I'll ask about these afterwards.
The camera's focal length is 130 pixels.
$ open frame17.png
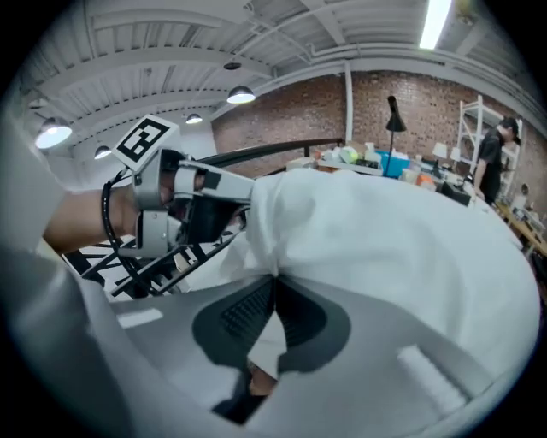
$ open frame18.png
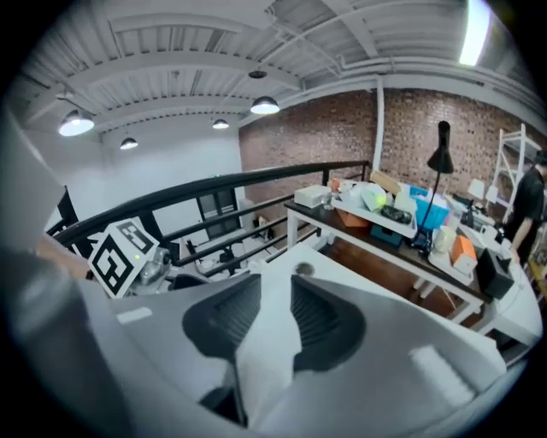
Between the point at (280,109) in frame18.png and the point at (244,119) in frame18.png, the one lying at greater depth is the point at (244,119) in frame18.png.
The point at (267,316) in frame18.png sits 0.24 metres from the camera.
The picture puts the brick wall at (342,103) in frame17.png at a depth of 1.93 metres.
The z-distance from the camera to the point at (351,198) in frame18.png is 0.52 metres.
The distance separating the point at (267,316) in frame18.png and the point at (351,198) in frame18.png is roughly 0.54 metres.
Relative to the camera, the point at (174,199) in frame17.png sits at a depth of 0.12 metres.
